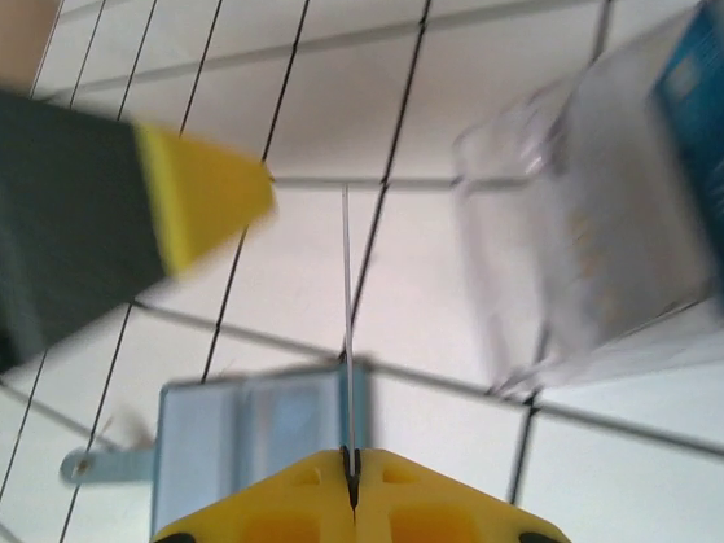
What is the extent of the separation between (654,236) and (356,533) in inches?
5.32

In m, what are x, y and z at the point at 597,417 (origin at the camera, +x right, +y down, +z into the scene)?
(0.095, 0.059, 0.206)

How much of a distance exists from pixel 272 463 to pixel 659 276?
200 millimetres

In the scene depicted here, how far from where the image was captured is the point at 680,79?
0.161 metres

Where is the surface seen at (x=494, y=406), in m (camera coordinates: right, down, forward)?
(0.059, 0.060, 0.227)

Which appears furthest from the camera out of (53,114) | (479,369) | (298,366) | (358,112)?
(358,112)

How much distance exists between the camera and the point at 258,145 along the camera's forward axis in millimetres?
354

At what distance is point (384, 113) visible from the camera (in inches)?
11.98

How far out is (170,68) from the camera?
1.437ft

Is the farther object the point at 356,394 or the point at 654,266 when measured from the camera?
the point at 356,394

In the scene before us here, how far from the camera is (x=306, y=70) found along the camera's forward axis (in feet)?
1.144

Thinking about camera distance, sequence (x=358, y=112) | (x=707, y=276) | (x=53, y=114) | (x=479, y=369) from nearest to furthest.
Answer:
(x=53, y=114)
(x=707, y=276)
(x=479, y=369)
(x=358, y=112)

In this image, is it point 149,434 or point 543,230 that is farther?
point 149,434

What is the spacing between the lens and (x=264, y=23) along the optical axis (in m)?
0.386

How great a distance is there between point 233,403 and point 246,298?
67mm

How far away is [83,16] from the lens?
56.0cm

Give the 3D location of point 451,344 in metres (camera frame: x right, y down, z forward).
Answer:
(0.043, 0.035, 0.246)

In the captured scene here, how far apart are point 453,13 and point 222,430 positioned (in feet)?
0.894

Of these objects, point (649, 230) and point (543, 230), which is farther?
point (543, 230)

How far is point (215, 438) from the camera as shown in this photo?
11.40 inches

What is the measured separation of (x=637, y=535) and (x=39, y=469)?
415 mm

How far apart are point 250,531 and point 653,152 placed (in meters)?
0.158

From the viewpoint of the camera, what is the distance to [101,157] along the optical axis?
0.341 ft
